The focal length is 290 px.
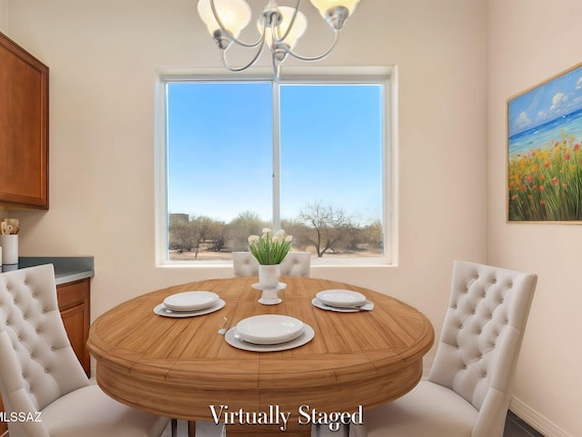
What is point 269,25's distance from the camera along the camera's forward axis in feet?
3.87

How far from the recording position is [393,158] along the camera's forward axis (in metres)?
2.47

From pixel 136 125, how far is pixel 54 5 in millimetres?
1102

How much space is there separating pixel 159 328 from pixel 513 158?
238cm

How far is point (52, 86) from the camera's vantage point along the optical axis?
85.8 inches

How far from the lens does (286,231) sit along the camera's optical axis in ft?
8.18

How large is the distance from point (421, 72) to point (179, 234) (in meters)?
2.34

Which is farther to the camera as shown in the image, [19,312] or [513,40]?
[513,40]

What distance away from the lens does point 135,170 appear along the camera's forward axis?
7.32ft

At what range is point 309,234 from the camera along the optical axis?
2.49 metres

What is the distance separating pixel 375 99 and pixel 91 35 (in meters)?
2.32

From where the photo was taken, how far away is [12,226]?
6.78 ft

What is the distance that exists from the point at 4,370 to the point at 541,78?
290 cm

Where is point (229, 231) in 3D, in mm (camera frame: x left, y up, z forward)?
(523, -114, 2460)

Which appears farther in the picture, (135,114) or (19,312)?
(135,114)

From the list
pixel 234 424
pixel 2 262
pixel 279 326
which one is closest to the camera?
pixel 234 424

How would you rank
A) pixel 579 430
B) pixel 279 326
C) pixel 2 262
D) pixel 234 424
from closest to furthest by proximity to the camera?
pixel 234 424 < pixel 279 326 < pixel 579 430 < pixel 2 262

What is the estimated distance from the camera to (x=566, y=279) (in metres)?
1.69

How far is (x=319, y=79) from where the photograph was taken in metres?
2.49

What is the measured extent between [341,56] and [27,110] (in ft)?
7.60

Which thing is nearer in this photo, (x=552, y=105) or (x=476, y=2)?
(x=552, y=105)

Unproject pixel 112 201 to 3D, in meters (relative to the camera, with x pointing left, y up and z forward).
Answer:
(1.39, 0.13, 2.21)

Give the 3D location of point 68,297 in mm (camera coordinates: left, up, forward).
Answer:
(1511, -534, 1926)
